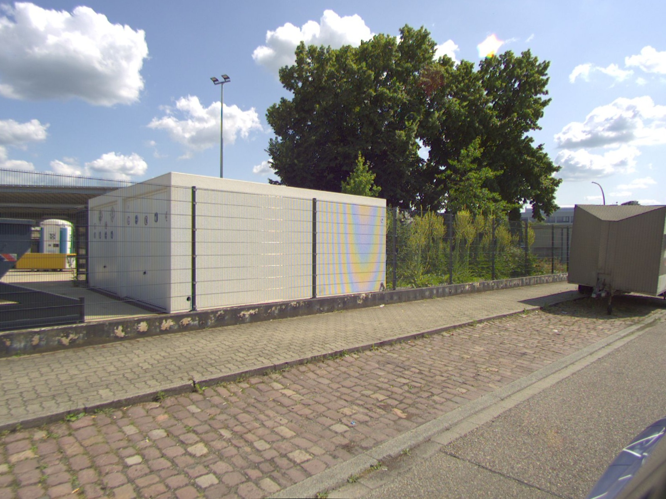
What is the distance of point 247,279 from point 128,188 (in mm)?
3421

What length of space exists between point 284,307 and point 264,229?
5.86 feet

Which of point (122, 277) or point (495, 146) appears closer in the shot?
point (122, 277)

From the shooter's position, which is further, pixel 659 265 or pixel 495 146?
pixel 495 146

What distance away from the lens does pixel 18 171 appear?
15.3 feet

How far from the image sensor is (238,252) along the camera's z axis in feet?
26.3

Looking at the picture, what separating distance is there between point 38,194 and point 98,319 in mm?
19023

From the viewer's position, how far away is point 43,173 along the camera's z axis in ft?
15.9

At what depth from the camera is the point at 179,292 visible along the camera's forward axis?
715 cm

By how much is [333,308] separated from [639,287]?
787 cm

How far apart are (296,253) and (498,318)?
4.35 meters

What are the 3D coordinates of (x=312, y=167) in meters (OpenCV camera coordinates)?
(-1.11, -4.22, 21.93)

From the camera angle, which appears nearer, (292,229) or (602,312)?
(292,229)

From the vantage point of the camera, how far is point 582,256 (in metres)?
11.6

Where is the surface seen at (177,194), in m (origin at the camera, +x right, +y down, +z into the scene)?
(-2.75, -0.94, 7.12)

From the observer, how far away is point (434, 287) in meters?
10.8

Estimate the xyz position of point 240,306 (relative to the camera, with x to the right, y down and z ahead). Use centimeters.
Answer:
(-184, 108, 809)

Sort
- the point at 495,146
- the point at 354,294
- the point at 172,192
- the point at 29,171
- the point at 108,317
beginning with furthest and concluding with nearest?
1. the point at 495,146
2. the point at 354,294
3. the point at 172,192
4. the point at 108,317
5. the point at 29,171

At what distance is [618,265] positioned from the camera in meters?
10.7

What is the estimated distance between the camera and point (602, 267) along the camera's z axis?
35.8 feet

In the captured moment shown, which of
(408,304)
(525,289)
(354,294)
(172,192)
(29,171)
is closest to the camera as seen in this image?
(29,171)

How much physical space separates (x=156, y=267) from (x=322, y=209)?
384 cm

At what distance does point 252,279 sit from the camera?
8265 mm
